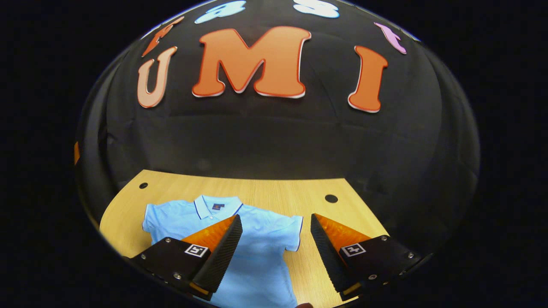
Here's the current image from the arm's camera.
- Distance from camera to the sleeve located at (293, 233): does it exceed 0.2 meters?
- Yes.
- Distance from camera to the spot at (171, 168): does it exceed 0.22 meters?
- Yes.
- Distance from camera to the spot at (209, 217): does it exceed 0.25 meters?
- Yes.
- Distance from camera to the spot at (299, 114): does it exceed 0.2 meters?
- Yes.
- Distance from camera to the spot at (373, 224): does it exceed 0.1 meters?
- Yes.
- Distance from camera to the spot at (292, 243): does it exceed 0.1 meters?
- Yes.
